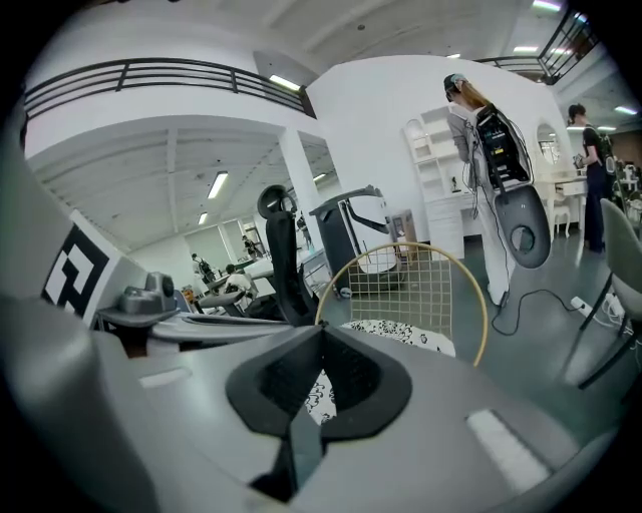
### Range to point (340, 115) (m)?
2.04 m.

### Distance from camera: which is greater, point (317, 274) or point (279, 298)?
Point (317, 274).

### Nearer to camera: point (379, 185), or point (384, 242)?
Point (384, 242).

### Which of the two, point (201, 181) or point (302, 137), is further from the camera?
Point (201, 181).

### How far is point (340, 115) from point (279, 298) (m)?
2.94 m.

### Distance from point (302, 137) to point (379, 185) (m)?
1.52 m.

